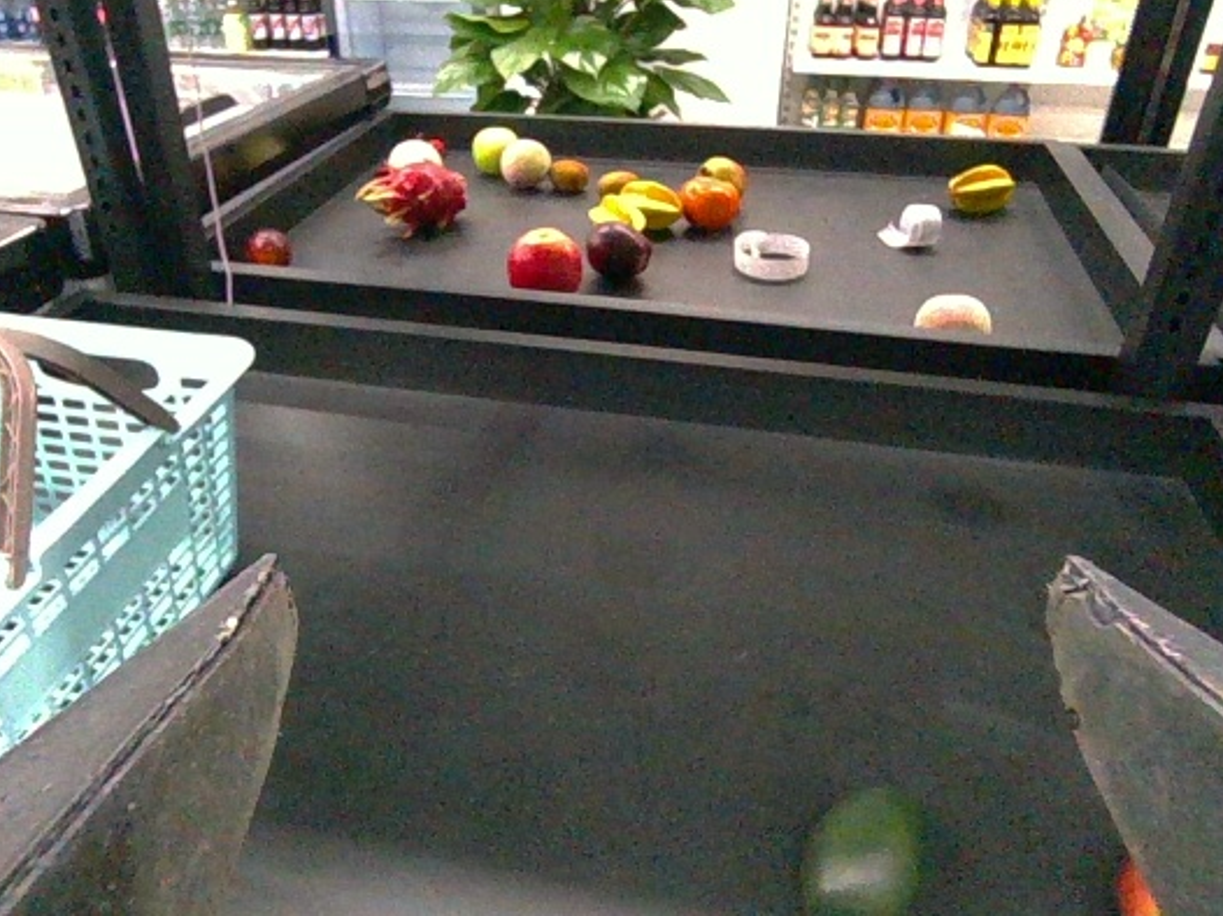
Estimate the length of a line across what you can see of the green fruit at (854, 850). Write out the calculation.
True size ~ 6.0 cm
Opposite edges: (805, 850), (921, 850)
Size in pixels = 921 - 805 = 116 px
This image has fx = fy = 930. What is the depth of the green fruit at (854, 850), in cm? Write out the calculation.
Depth = focal length * true size / size in pixels = 930 * 6.0 / 116 = 48.1 cm
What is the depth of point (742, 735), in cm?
59.8
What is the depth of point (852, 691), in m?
0.628
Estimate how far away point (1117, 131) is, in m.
1.627
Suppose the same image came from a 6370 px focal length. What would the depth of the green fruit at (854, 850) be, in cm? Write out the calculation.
Depth = focal length * true size / size in pixels = 6370 * 6.0 / 116 = 329.5 cm
